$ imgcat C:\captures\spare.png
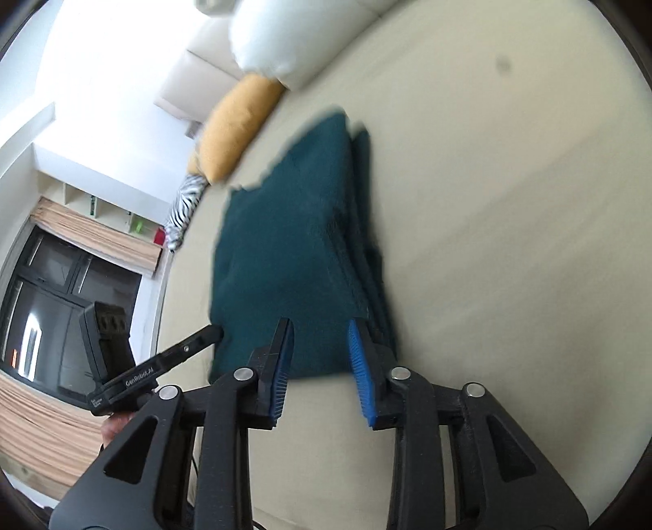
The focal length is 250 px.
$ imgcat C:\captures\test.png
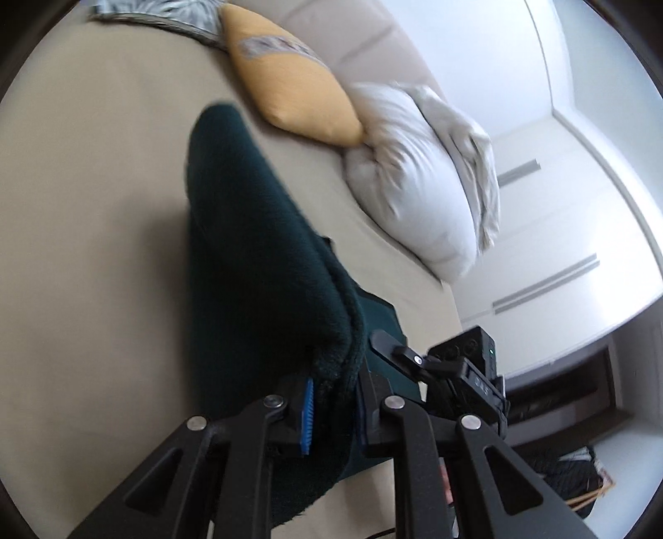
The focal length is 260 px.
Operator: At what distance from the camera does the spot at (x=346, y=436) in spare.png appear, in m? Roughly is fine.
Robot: about 0.14m
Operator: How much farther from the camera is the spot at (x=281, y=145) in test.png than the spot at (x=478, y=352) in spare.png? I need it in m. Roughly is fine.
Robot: 0.27m
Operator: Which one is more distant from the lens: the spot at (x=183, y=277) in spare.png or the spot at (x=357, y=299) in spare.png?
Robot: the spot at (x=183, y=277) in spare.png
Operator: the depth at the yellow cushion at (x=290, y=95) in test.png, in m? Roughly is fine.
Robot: about 0.32m
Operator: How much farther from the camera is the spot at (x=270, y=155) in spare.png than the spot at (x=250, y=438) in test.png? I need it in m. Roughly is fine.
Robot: 0.35m
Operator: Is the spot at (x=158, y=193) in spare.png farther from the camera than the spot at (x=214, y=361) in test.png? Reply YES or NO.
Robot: YES
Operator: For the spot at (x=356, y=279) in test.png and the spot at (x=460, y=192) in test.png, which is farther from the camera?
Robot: the spot at (x=460, y=192) in test.png
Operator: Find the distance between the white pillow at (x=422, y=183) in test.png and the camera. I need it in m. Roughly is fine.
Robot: about 0.49m
